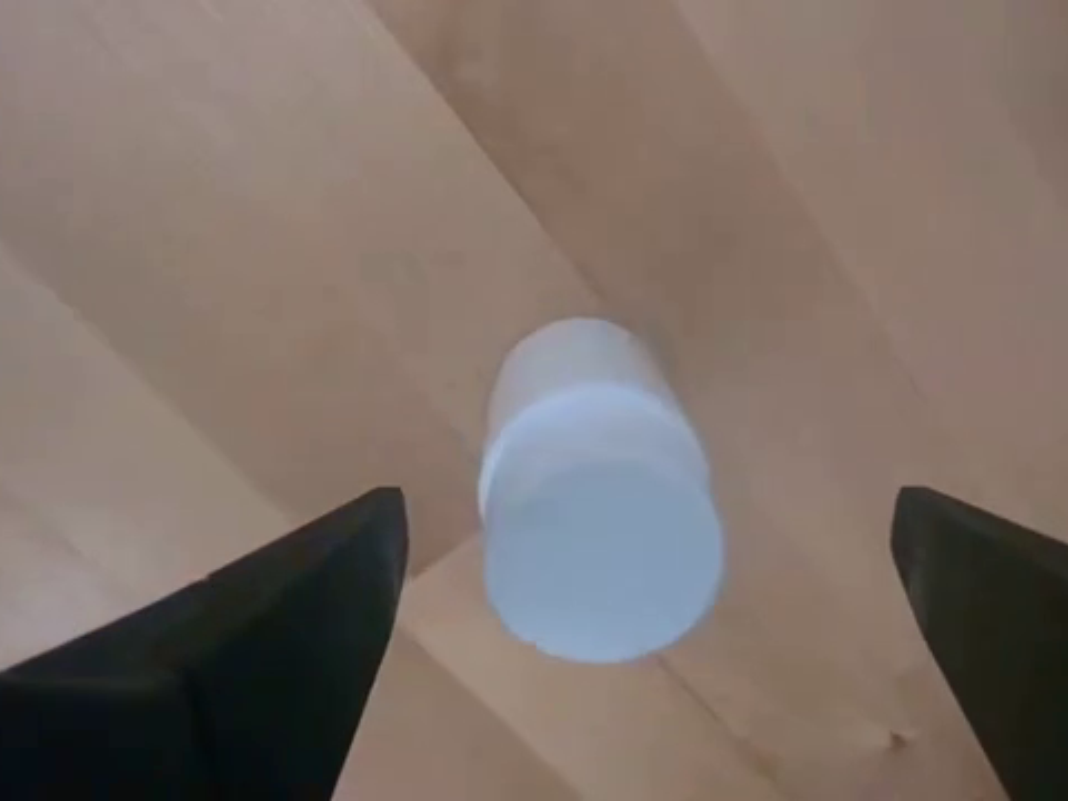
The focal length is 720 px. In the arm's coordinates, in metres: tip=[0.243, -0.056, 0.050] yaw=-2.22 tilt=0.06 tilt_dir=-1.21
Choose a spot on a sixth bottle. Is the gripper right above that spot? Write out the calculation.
Sixth bottle: at (599, 495)
Going straight down, the gripper lands at: (638, 520)
Error right in the picture ≈ -0.007 m
Error up in the picture ≈ 0.012 m
Picture right, in the arm's axes = (cos(yaw), sin(yaw)) = (cos(-2.22), sin(-2.22)) = (-0.605, -0.797)
Picture up, in the arm's axes = (-sin(yaw), cos(yaw)) = (0.797, -0.605)
Move = error right · picture right + error up · picture up = -0.007 · (-0.605, -0.797) + 0.012 · (0.797, -0.605) = (0.014, -0.002) m
Target = tip + move = (0.243, -0.056) + (0.014, -0.002) = (0.257, -0.058) m
Distance to move = √(0.014² + (-0.002)²) = 0.014 m
Lined up (within 0.02 m)? 0.014 < 0.02, so yes
